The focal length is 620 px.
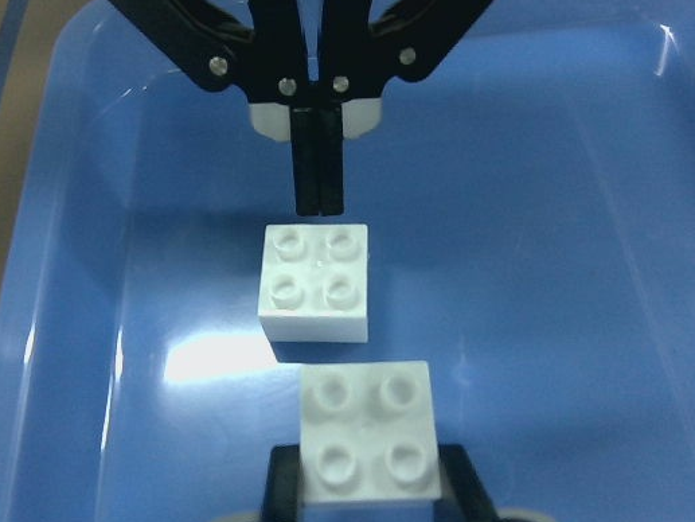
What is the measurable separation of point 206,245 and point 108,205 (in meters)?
0.04

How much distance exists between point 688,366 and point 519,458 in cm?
5.8

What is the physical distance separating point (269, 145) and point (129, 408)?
4.27 inches

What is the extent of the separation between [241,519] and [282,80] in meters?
0.11

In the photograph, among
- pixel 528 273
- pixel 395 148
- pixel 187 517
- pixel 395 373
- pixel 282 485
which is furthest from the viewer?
pixel 395 148

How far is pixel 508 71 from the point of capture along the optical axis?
9.78 inches

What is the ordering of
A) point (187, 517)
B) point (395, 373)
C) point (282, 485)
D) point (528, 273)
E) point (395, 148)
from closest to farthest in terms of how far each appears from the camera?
point (282, 485) < point (395, 373) < point (187, 517) < point (528, 273) < point (395, 148)

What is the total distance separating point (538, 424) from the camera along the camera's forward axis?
180 mm

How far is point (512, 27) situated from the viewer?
10.15 inches

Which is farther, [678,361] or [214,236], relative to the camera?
[214,236]

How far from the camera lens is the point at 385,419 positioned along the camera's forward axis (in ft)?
0.48

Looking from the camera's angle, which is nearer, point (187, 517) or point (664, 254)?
point (187, 517)

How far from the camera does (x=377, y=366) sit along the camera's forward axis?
152 mm

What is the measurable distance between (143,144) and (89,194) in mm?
40

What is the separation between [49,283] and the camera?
0.600 feet

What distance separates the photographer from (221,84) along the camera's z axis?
166 millimetres

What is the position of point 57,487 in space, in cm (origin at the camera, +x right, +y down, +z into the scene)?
(-7.9, 6.2, 16.6)

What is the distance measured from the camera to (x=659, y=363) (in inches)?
7.33

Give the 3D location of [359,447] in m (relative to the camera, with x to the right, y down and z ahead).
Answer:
(0.003, 0.043, 0.143)

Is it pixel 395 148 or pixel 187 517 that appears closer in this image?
pixel 187 517

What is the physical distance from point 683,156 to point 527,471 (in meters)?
0.13

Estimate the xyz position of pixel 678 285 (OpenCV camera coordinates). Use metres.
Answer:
(0.104, 0.008, 0.198)

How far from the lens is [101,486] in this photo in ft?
0.58
